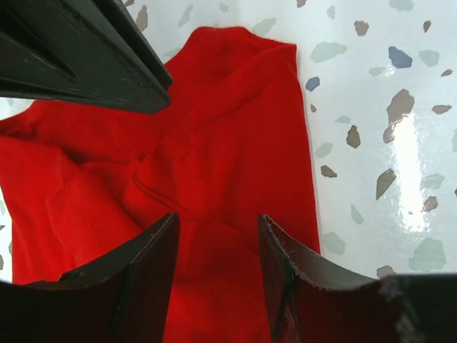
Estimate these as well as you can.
[request] The red cloth at x=91, y=174: left or right of the hand?
[reply] Left
[request] how much further forward from the gripper tips to the red cloth at x=91, y=174
Round it.
[reply] Around 2 inches
